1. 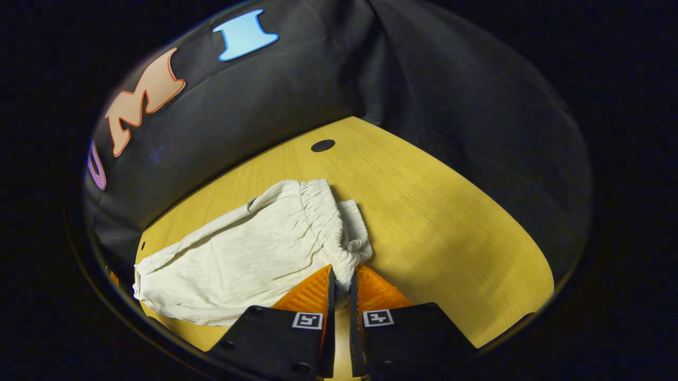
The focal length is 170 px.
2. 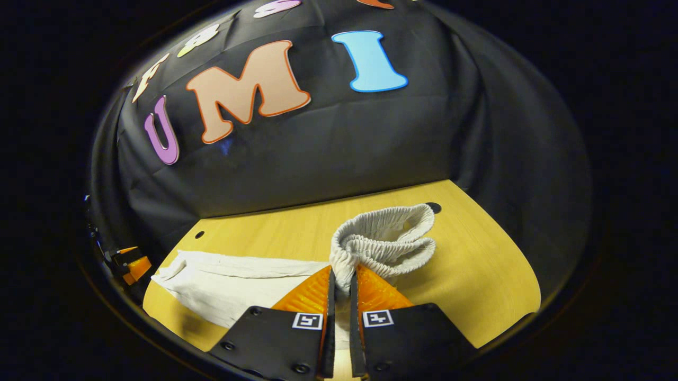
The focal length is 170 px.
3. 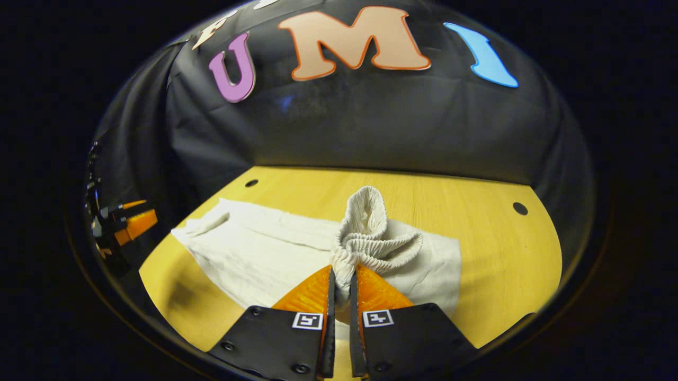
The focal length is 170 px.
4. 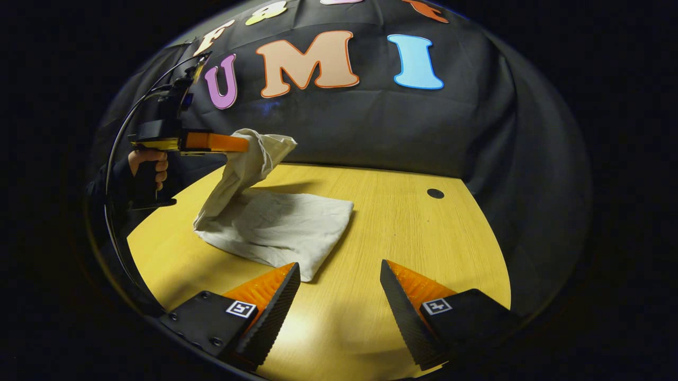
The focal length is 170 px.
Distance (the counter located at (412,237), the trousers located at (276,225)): 29.7 centimeters
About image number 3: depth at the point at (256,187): 58.9 centimeters
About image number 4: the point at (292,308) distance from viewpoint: 20.4 centimeters
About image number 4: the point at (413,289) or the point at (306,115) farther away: the point at (306,115)
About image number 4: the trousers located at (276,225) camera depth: 34.7 centimeters
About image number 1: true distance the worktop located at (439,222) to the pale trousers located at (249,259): 22.8 centimeters
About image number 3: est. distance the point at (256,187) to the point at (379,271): 57.8 centimeters
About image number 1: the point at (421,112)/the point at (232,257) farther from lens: the point at (421,112)
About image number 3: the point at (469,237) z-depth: 27.5 centimeters
